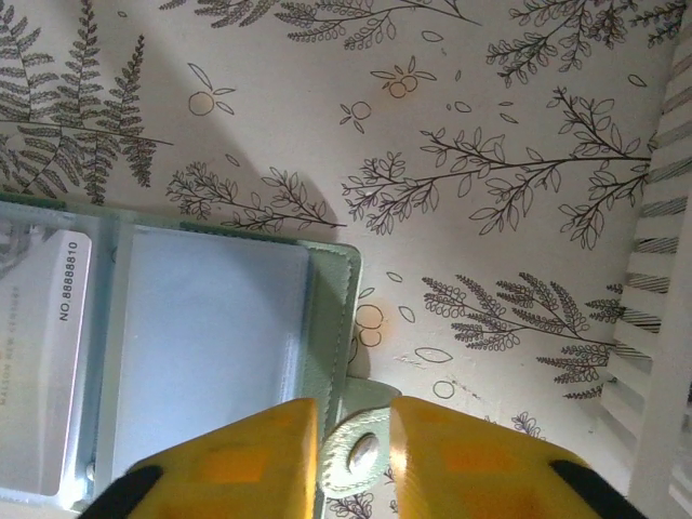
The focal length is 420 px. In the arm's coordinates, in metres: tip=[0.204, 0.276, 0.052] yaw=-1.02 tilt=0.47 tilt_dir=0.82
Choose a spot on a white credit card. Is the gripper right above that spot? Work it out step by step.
White credit card: at (44, 260)
Going straight down, the gripper lands at: (369, 375)
Offset right in the picture ≈ -0.099 m
Offset up in the picture ≈ 0.037 m
Picture right, in the arm's axes = (cos(yaw), sin(yaw)) = (cos(-1.02), sin(-1.02)) = (0.523, -0.852)
Picture up, in the arm's axes = (-sin(yaw), cos(yaw)) = (0.852, 0.523)
Move = offset right × picture right + offset up × picture up = -0.099 × (0.523, -0.852) + 0.037 × (0.852, 0.523) = (-0.020, 0.104) m
New position = tip + move = (0.204, 0.276) + (-0.020, 0.104) = (0.184, 0.380) m
Distance to move = √((-0.020)² + 0.104²) = 0.106 m
Lined up (within 0.02 m)? 0.106 ≥ 0.02, so no
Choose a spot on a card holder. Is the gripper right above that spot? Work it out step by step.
Card holder: at (178, 329)
Going straight down, the gripper lands at: (369, 375)
Offset right in the picture ≈ -0.056 m
Offset up in the picture ≈ 0.017 m
Picture right, in the arm's axes = (cos(yaw), sin(yaw)) = (cos(-1.02), sin(-1.02)) = (0.523, -0.852)
Picture up, in the arm's axes = (-sin(yaw), cos(yaw)) = (0.852, 0.523)
Move = offset right × picture right + offset up × picture up = -0.056 × (0.523, -0.852) + 0.017 × (0.852, 0.523) = (-0.015, 0.057) m
New position = tip + move = (0.204, 0.276) + (-0.015, 0.057) = (0.189, 0.333) m
Distance to move = √((-0.015)² + 0.057²) = 0.059 m
Lined up (within 0.02 m)? 0.059 ≥ 0.02, so no
